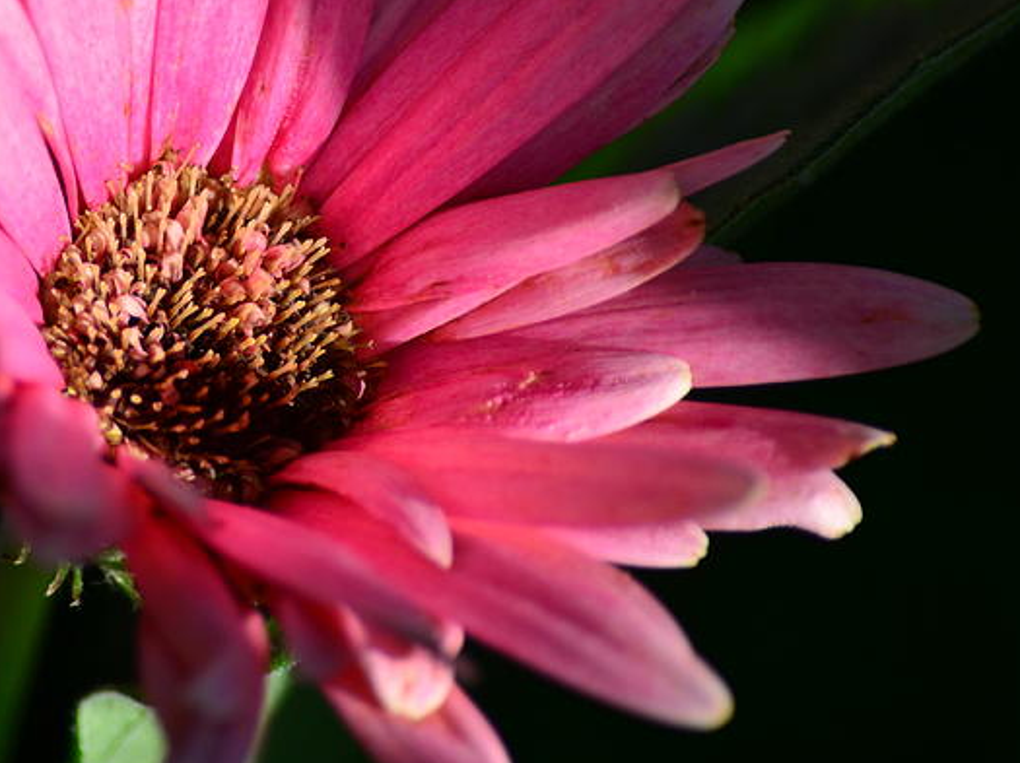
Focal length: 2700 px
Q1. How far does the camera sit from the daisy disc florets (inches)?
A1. 6.9in

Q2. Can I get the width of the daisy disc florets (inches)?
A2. 0.8in

